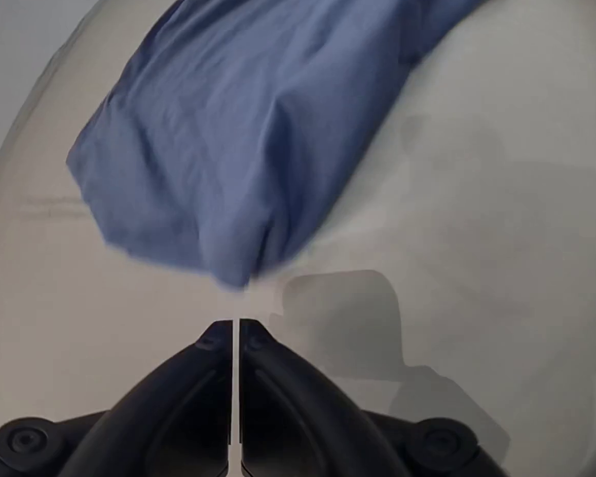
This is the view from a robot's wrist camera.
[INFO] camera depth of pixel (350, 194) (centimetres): 14
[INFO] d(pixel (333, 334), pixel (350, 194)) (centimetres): 7
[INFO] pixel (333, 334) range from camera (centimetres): 13
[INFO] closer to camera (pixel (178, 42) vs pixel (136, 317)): pixel (136, 317)
